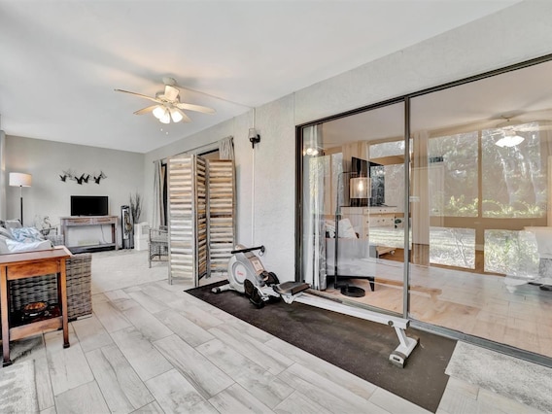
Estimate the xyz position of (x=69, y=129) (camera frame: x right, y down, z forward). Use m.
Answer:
(-4.34, -1.62, 5.01)

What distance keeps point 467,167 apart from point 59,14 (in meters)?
5.27

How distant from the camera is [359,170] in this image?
3.57 m

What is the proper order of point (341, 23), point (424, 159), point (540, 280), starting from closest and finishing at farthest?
point (341, 23), point (540, 280), point (424, 159)

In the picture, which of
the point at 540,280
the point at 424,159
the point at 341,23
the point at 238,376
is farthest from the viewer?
the point at 424,159

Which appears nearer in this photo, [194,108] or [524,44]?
[524,44]

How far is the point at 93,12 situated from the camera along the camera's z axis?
1.93 m

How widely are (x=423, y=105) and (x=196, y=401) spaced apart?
338 cm

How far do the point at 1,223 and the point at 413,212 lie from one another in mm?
6987

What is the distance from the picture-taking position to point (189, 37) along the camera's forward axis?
227cm

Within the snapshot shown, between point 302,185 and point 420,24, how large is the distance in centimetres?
203

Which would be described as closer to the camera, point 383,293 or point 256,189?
point 383,293

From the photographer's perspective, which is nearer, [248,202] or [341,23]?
[341,23]

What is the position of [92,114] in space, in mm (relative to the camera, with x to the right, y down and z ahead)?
(-3186, -1611, 4166)

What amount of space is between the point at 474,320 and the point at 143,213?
25.2ft

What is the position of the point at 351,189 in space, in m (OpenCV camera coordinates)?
(1.04, -0.25, 3.55)

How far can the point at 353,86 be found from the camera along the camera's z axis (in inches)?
114

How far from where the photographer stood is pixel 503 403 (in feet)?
5.10

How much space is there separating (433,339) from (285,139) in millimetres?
2854

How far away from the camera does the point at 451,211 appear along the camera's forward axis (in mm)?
4230

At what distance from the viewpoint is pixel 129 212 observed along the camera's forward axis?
22.1 ft

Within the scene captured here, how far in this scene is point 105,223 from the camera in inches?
247

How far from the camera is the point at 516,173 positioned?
346cm
